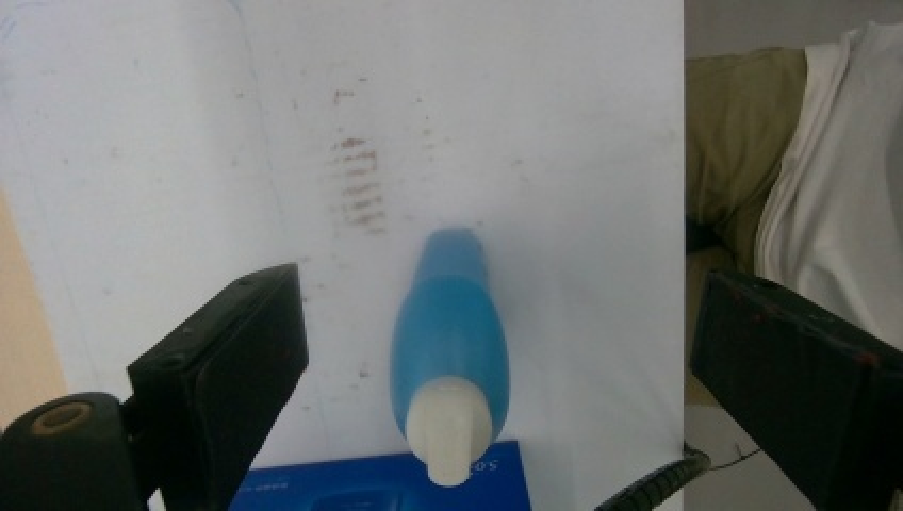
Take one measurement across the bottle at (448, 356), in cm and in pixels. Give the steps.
Physical size ≈ 5.2 cm
Opposite edges: (392, 356), (505, 356)
Size in pixels = 505 − 392 = 113 px
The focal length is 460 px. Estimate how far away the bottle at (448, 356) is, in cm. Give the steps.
Depth = focal length × physical size / size in pixels = 460 × 5.2 / 113 = 21.2 cm
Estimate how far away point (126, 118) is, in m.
0.334
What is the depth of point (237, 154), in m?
0.340
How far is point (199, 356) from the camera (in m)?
0.064
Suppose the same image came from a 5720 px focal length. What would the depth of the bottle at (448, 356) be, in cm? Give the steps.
Depth = focal length × physical size / size in pixels = 5720 × 5.2 / 113 = 263.2 cm
